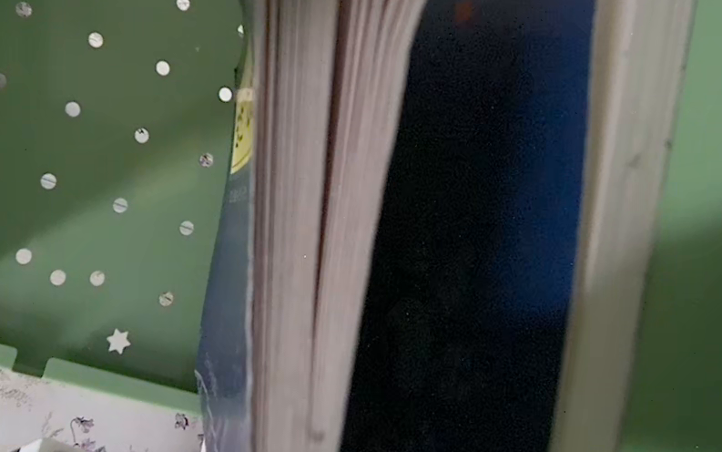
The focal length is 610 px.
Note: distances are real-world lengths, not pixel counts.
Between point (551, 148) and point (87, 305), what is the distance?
0.672ft

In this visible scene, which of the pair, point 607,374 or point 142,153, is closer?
point 607,374

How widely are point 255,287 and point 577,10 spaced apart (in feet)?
0.23

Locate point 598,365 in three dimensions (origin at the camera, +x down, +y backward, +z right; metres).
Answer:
(0.019, -0.099, 0.035)

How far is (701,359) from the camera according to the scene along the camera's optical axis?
9.3cm

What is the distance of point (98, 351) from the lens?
0.25 m

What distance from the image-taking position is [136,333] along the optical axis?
253 millimetres

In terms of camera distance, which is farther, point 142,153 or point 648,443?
point 142,153

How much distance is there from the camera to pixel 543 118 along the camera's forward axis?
0.359ft

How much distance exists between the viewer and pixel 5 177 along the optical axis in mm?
231

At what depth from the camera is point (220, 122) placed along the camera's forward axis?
10.80 inches

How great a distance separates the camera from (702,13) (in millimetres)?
104

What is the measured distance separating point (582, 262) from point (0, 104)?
229mm

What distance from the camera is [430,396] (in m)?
0.13

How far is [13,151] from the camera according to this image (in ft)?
0.76

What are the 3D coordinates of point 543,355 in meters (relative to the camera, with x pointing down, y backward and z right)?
(0.019, -0.102, 0.028)

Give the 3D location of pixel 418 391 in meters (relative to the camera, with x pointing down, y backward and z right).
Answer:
(0.032, -0.132, 0.011)

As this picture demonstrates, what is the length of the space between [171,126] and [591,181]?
20.7 cm

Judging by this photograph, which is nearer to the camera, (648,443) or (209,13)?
(648,443)

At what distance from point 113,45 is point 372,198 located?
0.22m

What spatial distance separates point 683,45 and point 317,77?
0.07 meters
